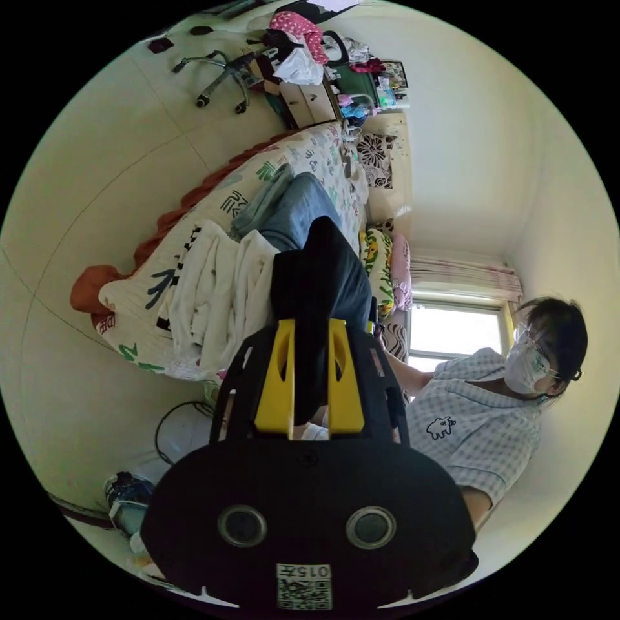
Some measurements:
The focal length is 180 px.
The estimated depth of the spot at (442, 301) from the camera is 230.7 centimeters.
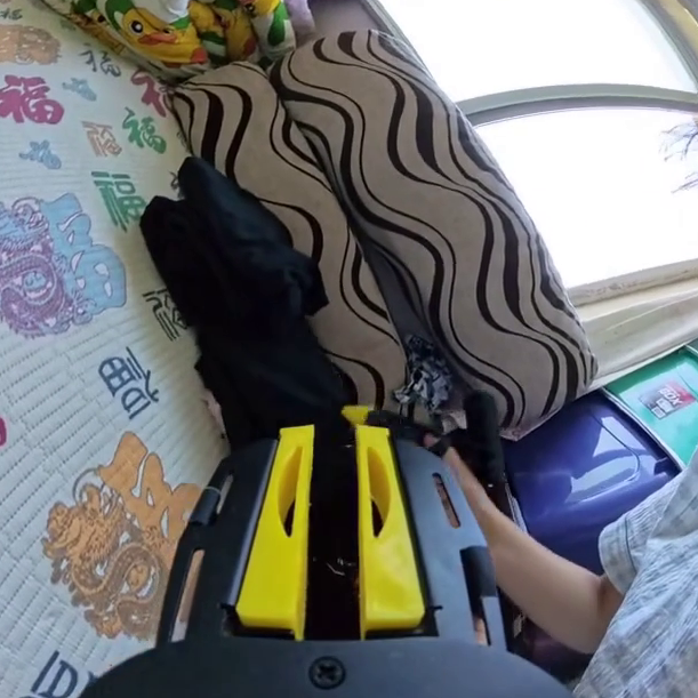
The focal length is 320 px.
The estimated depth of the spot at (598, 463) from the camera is 52.4 centimeters.
